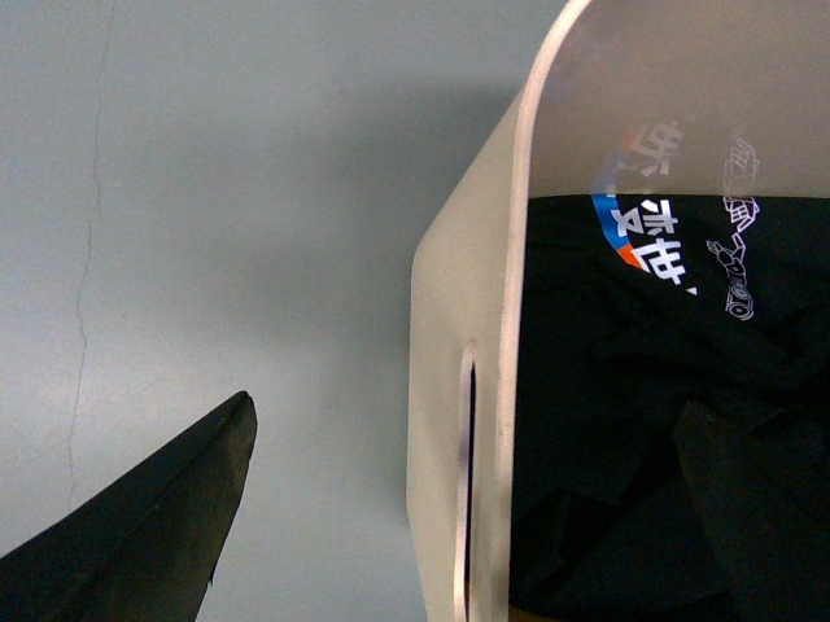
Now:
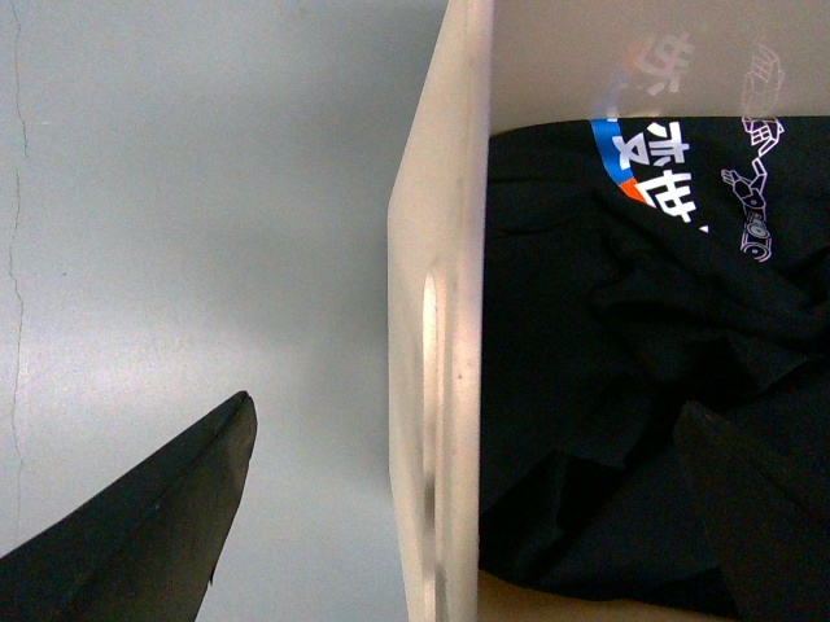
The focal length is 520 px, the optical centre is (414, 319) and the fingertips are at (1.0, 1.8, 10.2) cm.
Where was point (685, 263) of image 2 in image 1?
[675, 322]
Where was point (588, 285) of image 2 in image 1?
[589, 339]
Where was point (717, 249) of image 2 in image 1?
[704, 309]
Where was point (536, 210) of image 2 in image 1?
[543, 272]
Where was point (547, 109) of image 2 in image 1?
[554, 184]
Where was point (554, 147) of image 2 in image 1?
[559, 216]
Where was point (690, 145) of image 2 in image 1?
[679, 219]
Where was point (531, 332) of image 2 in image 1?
[537, 379]
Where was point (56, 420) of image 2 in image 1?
[107, 445]
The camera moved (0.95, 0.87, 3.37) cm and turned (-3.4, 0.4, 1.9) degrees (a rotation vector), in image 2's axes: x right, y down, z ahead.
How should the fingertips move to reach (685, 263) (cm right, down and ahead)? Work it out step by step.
Same point in image 1: (675, 322)
Lens distortion: small
Corrected for the turn = (675, 322) rotated by (3.4, -0.4, -1.9) degrees = (670, 283)
Disparity in y = 283 − 263 = 20 px
Pixels from centre = 283 − 319 = -36 px
Depth = (focal length × move down − pixels from centre × move ahead) / disparity = (520 × 0.87 − (-36) × 3.37) / 20 = (452.4 − (-121.32)) / 20 = 573.72 / 20 = 28.7 cm
Right of the camera = (x − centre x) × depth / focal length = (685 − 414) × 28.7 / 520 = 15.0 cm
Down from the camera = (y − centre y) × depth / focal length = (263 − 319) × 28.7 / 520 = -3.1 cm
From the fingertips = (right, down, depth) − fingertips = (15.0, -3.1, 28.7) − (1.0, 1.8, 10.2) = (14.0, -4.9, 18.5) cm
Would closing now pinch that exact spot? no
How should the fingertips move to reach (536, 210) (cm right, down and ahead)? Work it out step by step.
Same point in image 1: (543, 272)
Lens distortion: small
Corrected for the turn = (543, 272) rotated by (3.4, -0.4, -1.9) degrees = (538, 237)
Disparity in y = 237 − 210 = 27 px
Pixels from centre = 237 − 319 = -82 px
Depth = (focal length × move down − pixels from centre × move ahead) / disparity = (520 × 0.87 − (-82) × 3.37) / 27 = (452.4 − (-276.34)) / 27 = 728.74 / 27 = 27.0 cm
Right of the camera = (x − centre x) × depth / focal length = (536 − 414) × 27.0 / 520 = 6.3 cm
Down from the camera = (y − centre y) × depth / focal length = (210 − 319) × 27.0 / 520 = -5.7 cm
From the fingertips = (right, down, depth) − fingertips = (6.3, -5.7, 27.0) − (1.0, 1.8, 10.2) = (5.3, -7.5, 16.8) cm
Would closing now pinch that exact spot? no
